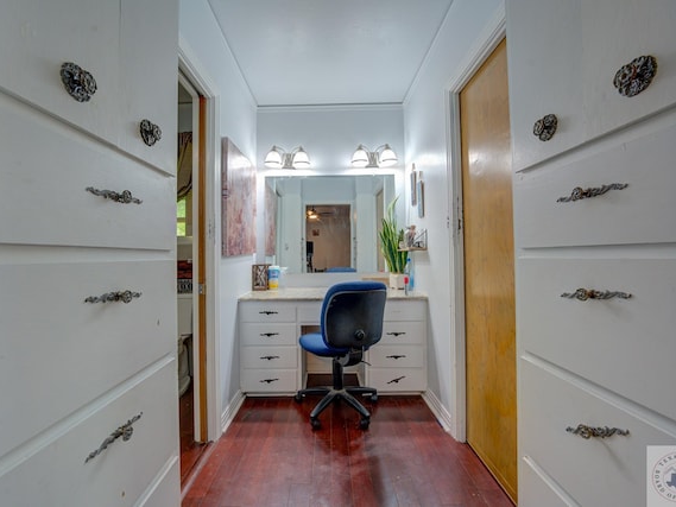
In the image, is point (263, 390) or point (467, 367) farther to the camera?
point (263, 390)

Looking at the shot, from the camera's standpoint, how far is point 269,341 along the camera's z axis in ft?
7.77

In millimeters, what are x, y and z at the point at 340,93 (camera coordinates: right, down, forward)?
(19, -1411, 2739)

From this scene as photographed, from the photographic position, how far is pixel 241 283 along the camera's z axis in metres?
2.46

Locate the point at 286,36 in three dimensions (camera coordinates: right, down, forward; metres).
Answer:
(-0.33, -1.41, 2.02)

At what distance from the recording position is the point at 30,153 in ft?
1.58

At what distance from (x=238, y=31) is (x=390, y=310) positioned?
2160mm

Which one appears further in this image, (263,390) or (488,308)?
(263,390)

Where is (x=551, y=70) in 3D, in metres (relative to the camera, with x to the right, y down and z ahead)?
(0.51, -0.44, 0.75)

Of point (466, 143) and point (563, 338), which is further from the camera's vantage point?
point (466, 143)

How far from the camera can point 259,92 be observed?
105 inches

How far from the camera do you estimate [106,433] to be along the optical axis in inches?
25.4

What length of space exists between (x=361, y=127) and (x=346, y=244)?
44.3 inches

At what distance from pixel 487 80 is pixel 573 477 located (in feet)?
5.22

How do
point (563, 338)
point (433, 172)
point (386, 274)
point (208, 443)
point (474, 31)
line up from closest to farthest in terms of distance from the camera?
1. point (563, 338)
2. point (474, 31)
3. point (208, 443)
4. point (433, 172)
5. point (386, 274)

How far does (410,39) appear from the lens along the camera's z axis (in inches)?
82.3

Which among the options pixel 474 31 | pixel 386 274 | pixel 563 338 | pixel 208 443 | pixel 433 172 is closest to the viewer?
pixel 563 338

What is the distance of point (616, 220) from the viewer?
23.5 inches

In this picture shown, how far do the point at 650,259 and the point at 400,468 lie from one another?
5.05 feet

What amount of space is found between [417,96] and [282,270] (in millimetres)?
1911

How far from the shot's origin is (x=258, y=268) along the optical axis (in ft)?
9.08

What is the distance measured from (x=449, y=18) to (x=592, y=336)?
1.95 metres

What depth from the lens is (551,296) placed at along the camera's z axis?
773 millimetres
